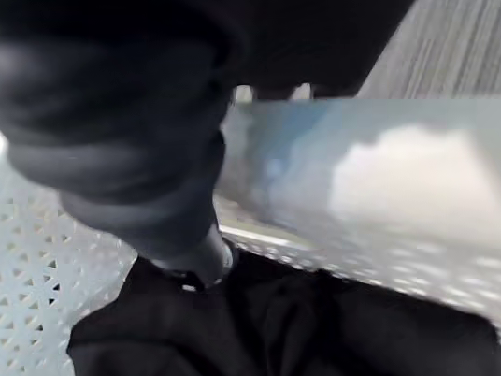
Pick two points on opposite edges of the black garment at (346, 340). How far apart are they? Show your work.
True size ~ 20.0 cm
Edges: (71, 340), (497, 340)
Size in pixels = 497 - 71 = 426 px
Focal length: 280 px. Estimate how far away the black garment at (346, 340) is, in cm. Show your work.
Distance = focal length * true size / size in pixels = 280 * 20.0 / 426 = 13.1 cm
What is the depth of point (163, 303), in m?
0.155
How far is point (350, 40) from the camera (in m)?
0.068
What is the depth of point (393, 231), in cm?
6.6
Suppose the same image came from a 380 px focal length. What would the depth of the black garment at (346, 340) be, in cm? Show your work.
Distance = focal length * true size / size in pixels = 380 * 20.0 / 426 = 17.8 cm
